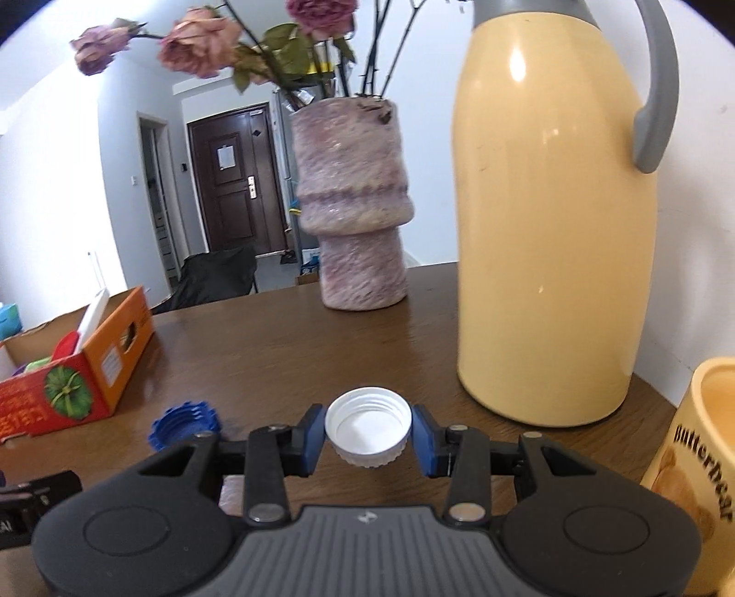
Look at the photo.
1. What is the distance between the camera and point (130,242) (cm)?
239 cm
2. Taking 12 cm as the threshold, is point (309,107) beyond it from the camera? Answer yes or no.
yes
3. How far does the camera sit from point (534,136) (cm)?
13 cm
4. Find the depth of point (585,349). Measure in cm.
16 cm
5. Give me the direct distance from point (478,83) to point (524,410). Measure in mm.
197 mm
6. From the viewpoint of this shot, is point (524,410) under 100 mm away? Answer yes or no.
no
